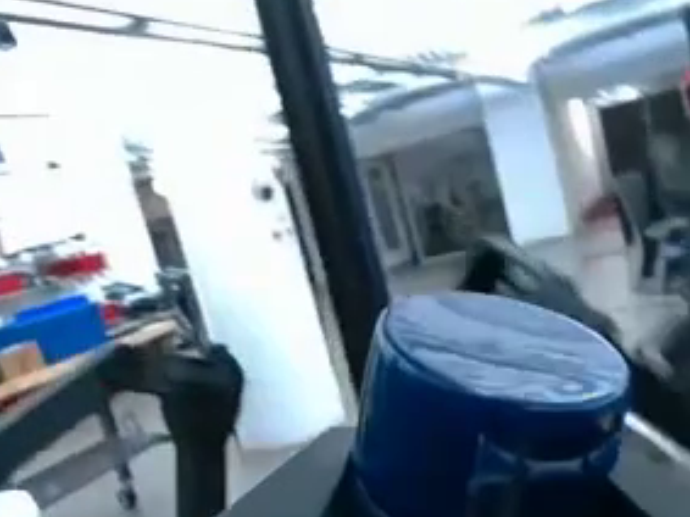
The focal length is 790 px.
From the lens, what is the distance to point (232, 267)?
5.084m

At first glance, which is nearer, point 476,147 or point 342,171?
point 342,171

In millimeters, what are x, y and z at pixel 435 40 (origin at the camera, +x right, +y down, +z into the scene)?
(566, -1338, 5015)

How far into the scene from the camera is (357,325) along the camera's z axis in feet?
1.852

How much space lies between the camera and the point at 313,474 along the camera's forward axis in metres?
0.088

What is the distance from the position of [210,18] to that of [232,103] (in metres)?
0.518

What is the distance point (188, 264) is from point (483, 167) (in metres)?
1.980

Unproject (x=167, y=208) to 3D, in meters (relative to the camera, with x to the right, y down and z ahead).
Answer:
(-1.089, -0.299, 5.022)

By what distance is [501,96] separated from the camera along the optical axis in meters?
5.155

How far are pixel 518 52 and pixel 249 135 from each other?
177.7 centimetres

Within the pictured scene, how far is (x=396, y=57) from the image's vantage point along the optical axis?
501.3cm

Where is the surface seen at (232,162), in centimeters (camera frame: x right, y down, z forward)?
(-69.7, -59.6, 513.0)

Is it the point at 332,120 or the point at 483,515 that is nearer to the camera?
the point at 483,515

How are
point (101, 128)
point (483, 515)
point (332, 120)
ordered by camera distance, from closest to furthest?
point (483, 515) < point (332, 120) < point (101, 128)

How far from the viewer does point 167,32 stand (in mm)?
4824

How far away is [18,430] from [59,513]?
13.954 ft

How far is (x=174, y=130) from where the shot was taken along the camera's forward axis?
4.994 meters

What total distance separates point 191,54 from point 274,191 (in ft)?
3.149

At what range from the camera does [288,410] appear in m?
5.180

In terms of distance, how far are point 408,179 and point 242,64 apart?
1.270 metres

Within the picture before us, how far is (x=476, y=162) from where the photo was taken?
518.9 centimetres

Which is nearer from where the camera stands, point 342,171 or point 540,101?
point 342,171

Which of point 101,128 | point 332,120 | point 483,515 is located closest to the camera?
point 483,515
